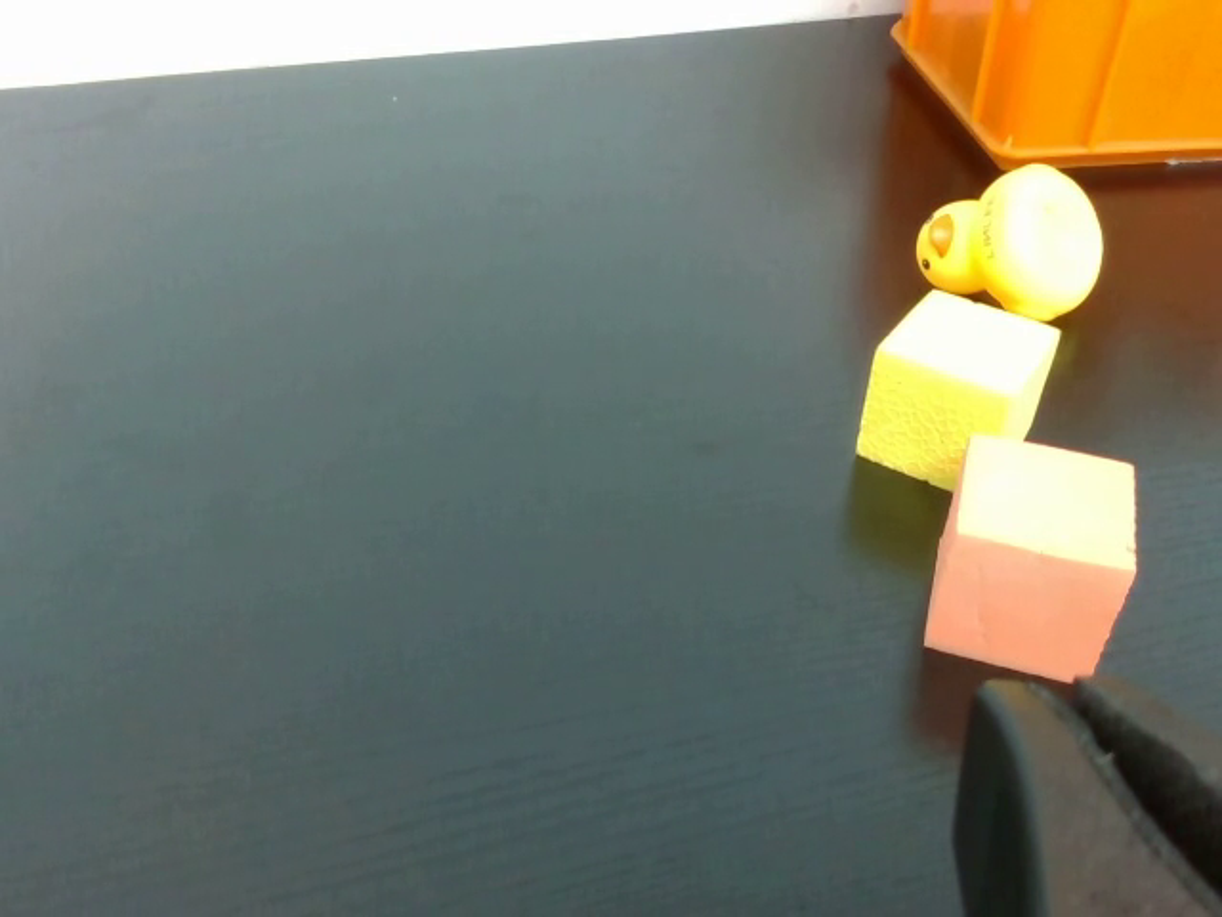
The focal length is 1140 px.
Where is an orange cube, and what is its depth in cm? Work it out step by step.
Position in the image: (1037, 553)
Edge pixels: (1015, 666), (1060, 449)
Size in pixels = √((1060 − 1015)² + (666 − 449)²) = 222 px
True size ≈ 4.7 cm
Distance = focal length × true size ÷ size in pixels = 1140 × 4.7 ÷ 222 = 24.1 cm
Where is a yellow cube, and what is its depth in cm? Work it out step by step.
Position in the image: (961, 367)
Edge pixels: (923, 479), (981, 305)
Size in pixels = √((981 − 923)² + (479 − 305)²) = 183 px
True size ≈ 4.6 cm
Distance = focal length × true size ÷ size in pixels = 1140 × 4.6 ÷ 183 = 28.7 cm
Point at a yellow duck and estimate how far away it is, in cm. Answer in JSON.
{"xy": [1024, 243], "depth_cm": 32.0}
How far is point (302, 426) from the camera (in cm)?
30.9
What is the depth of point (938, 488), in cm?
28.6
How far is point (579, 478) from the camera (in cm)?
29.1
